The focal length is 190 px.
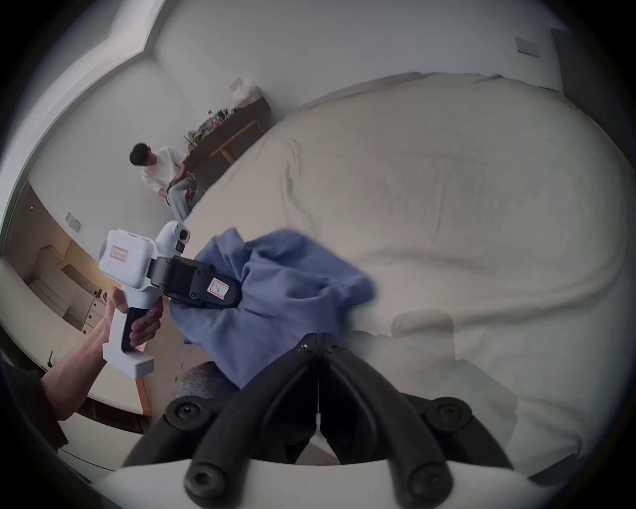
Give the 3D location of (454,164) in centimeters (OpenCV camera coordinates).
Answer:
(19.8, -13.3, 20.7)

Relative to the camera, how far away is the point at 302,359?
0.080m

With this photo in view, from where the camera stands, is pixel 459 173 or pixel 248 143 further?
pixel 248 143

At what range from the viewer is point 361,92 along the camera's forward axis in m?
0.677

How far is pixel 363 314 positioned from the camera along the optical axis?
167 mm

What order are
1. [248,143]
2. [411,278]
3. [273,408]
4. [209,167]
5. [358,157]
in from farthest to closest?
1. [209,167]
2. [248,143]
3. [358,157]
4. [411,278]
5. [273,408]

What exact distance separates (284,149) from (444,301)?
2.025 feet

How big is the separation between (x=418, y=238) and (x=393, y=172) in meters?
0.131

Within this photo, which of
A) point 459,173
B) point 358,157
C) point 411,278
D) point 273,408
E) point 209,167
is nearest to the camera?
point 273,408

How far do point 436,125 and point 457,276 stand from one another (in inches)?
13.33

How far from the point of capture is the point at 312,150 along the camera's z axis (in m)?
0.435

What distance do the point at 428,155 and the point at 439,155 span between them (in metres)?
0.018

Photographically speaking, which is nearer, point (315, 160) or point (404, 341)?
point (404, 341)

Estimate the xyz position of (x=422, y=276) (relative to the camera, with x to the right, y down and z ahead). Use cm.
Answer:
(9.7, 2.0, 15.8)

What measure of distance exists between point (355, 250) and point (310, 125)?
0.647 metres

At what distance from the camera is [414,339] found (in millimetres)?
134

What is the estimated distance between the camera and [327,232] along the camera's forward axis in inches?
9.70

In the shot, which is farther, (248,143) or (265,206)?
(248,143)

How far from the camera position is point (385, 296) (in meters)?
0.166

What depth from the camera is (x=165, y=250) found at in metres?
0.182

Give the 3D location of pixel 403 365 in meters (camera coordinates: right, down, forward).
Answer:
(0.070, 0.090, 0.127)

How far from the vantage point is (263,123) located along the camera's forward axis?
140.3 centimetres

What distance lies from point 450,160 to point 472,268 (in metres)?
0.183
